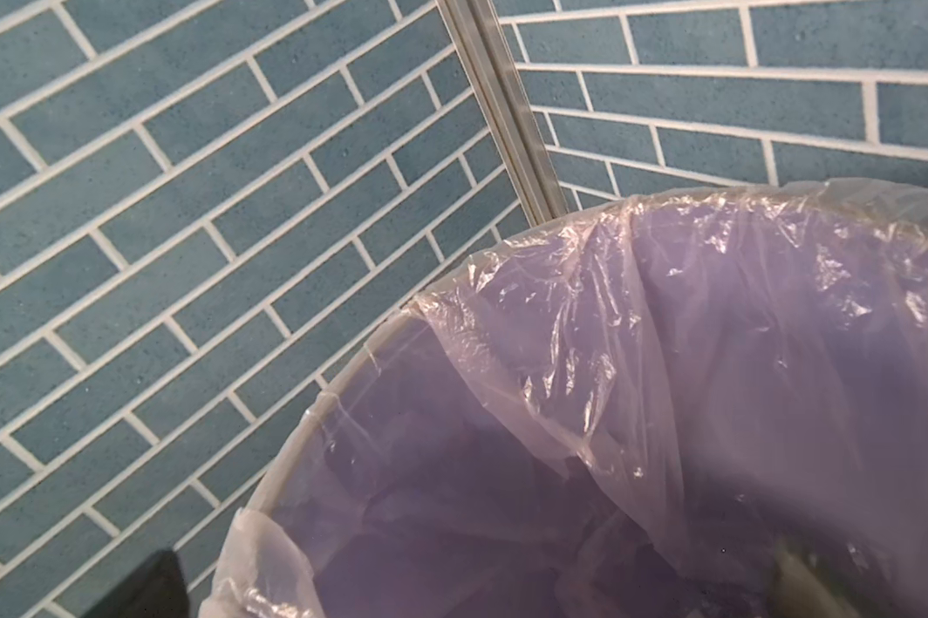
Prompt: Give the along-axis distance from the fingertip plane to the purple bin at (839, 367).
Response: 11.7 cm

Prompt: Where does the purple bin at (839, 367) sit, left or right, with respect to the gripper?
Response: right

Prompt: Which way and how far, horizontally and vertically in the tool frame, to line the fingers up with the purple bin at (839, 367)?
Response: right: 14.5 cm; down: 5.8 cm

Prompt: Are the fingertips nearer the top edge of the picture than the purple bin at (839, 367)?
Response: no

